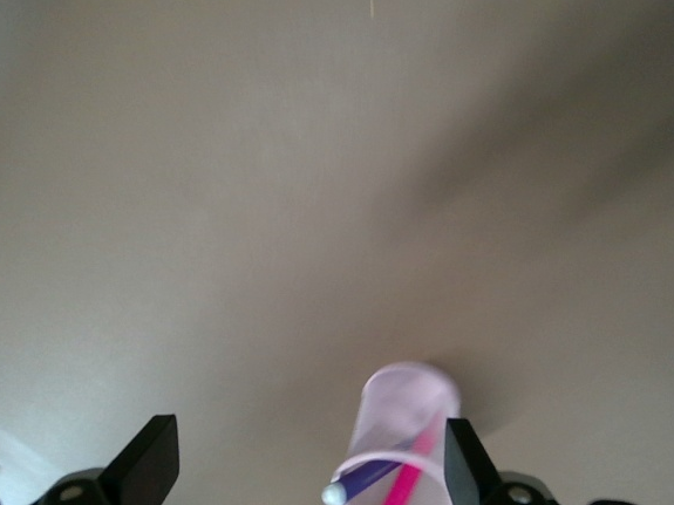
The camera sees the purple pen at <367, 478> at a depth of 31.9 centimetres.
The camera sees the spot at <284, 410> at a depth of 42.6 centimetres.
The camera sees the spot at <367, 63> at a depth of 27.9 centimetres.
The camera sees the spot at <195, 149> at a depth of 33.1 centimetres.
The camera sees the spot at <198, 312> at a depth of 39.7 centimetres.
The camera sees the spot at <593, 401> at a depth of 34.5 centimetres.
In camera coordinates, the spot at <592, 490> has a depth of 38.4 centimetres.
